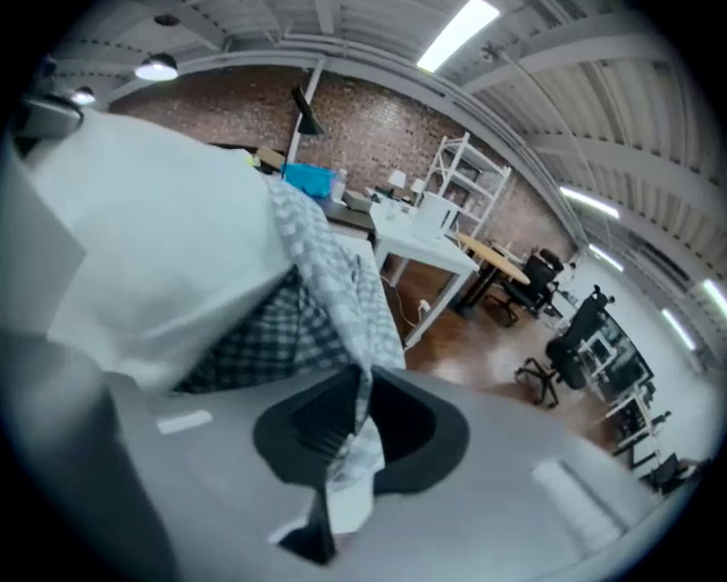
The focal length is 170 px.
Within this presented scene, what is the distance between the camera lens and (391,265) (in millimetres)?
2209

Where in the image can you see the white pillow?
[148,227]

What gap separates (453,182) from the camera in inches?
99.06

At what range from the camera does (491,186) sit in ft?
8.369

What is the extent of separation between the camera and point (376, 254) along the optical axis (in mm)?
742

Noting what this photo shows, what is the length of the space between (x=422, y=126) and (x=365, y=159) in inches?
41.61

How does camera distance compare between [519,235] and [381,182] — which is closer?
[381,182]

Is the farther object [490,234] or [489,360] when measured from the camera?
[490,234]

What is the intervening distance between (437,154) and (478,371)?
2.983 m

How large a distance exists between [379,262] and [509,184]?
3732 mm

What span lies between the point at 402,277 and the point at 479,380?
1384mm

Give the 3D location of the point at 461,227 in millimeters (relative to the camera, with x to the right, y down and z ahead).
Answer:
(1891, -1079, 3038)

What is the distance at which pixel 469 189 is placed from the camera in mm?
2471

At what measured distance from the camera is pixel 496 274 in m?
1.714

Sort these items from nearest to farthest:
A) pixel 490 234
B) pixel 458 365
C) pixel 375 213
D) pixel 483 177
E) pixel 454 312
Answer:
pixel 375 213 → pixel 458 365 → pixel 454 312 → pixel 483 177 → pixel 490 234

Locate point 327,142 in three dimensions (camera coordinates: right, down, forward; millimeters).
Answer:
(-575, -2106, 2120)

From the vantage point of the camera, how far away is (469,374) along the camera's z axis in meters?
1.210

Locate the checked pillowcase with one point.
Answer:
(325,284)

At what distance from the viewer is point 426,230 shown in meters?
0.803
